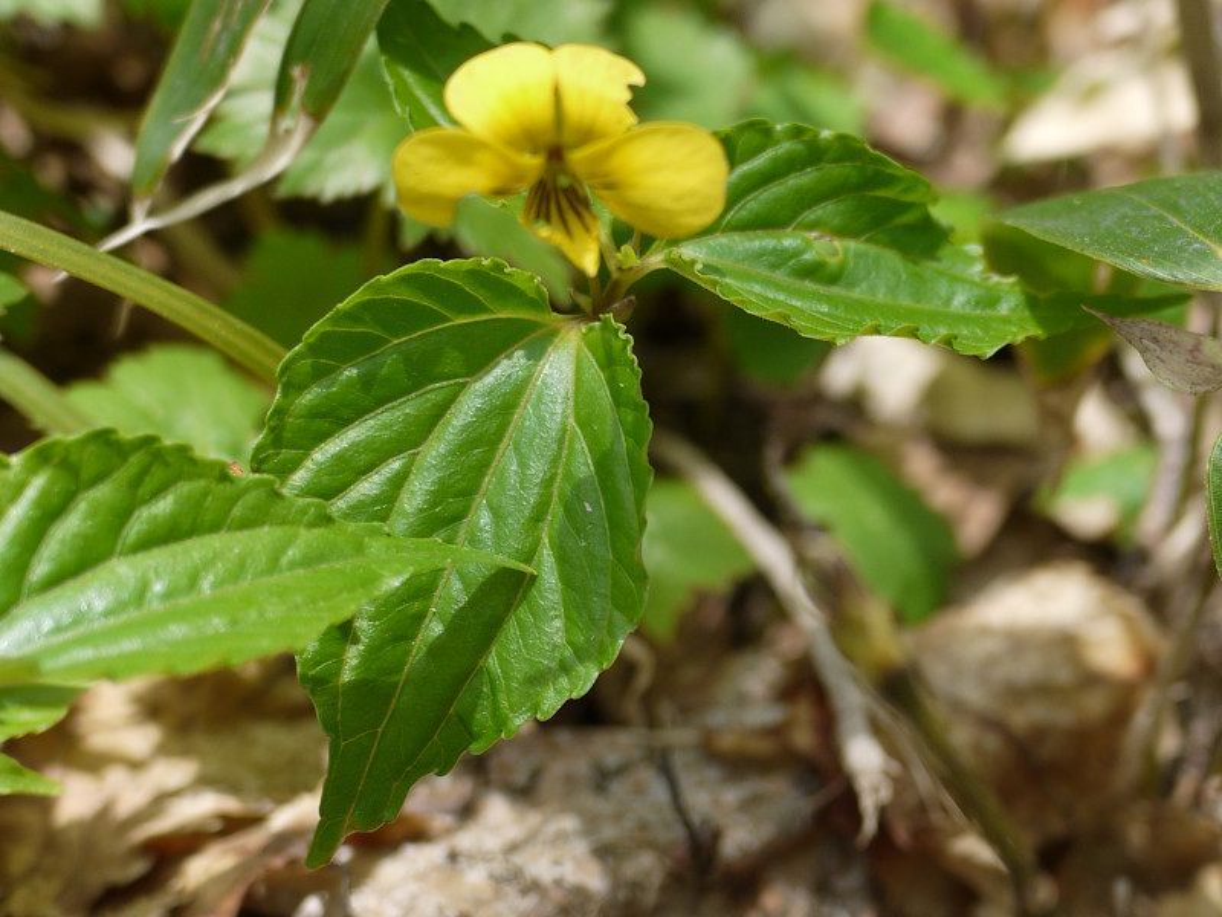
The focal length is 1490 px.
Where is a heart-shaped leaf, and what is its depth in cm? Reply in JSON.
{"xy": [462, 476], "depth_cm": 9.5}
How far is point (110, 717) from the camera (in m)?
0.130
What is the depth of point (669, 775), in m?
0.135
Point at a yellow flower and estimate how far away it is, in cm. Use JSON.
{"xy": [562, 149], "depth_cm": 9.2}
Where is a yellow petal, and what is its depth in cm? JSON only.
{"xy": [657, 176], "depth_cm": 8.9}
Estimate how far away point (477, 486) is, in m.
0.095
